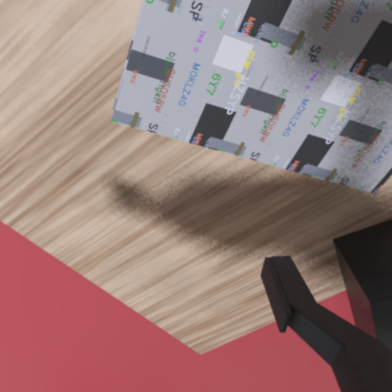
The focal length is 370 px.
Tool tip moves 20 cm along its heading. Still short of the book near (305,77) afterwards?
Nope.

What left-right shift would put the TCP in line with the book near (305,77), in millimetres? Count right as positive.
92

